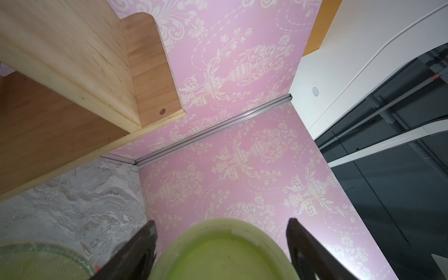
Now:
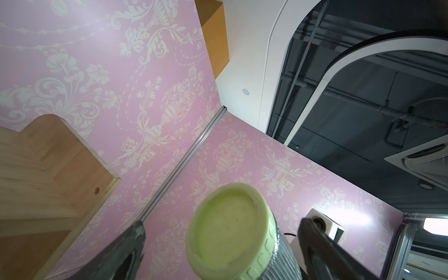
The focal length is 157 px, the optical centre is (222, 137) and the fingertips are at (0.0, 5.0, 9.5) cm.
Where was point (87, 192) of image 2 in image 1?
[154, 107]
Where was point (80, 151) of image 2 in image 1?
[161, 64]
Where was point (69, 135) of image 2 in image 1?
[158, 44]
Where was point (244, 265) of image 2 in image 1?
out of view
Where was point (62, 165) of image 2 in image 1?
[143, 69]
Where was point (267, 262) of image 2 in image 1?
out of view
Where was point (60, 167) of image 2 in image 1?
[140, 70]
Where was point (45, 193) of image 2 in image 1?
[123, 87]
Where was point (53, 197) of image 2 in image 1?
[127, 94]
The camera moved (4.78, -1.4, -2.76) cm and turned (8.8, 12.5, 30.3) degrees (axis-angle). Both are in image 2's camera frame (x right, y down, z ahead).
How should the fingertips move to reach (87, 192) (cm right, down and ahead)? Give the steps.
Match in image 1: (154, 107)
Lens distortion: small
Without the rotation = (154, 107) rotated by (-8.8, -12.5, -30.3) degrees = (109, 181)
Disparity in x = 109 − 87 = 22 px
Pixels from centre = 109 − 222 = -113 px
Depth = (focal length × move right − pixels from centre × move ahead) / disparity = (157 × 4.78 − (-113) × (-2.76)) / 22 = (750.46 − 311.88) / 22 = 438.58 / 22 = 19.9 cm
Right of the camera ≈ -17.1 cm
Down from the camera ≈ 6.5 cm
From the fingertips = (right, down, depth) − fingertips = (-17.1, 6.5, 19.9) − (0.0, 5.0, 9.5) = (-17.1, 1.5, 10.4) cm
Between the fingers? no
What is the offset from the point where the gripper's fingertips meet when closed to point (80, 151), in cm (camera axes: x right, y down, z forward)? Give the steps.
Match in image 1: (161, 64)
Lens distortion: small, but non-square pixels can throw off triangulation
Depth by eye ≈ 21.5 cm
Right of the camera = (x − centre x) × depth / focal length = (80 − 222) × 21.5 / 157 = -19.4 cm
Down from the camera = (y − centre y) × depth / focal length = (151 − 137) × 21.5 / 157 = 1.9 cm
From the fingertips = (right, down, depth) − fingertips = (-19.4, 1.9, 21.5) − (0.0, 5.0, 9.5) = (-19.4, -3.1, 12.0) cm
Between the fingers? no
